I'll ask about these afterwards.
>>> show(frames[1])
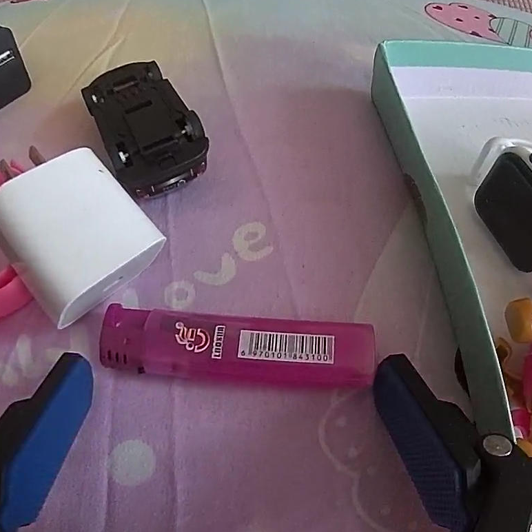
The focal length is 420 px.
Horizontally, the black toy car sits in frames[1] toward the left.
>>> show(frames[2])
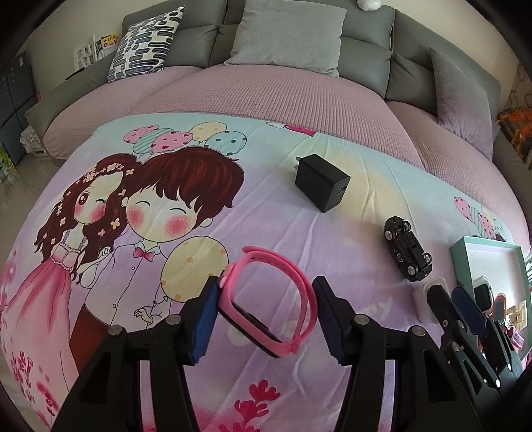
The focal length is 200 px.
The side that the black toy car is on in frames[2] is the right.
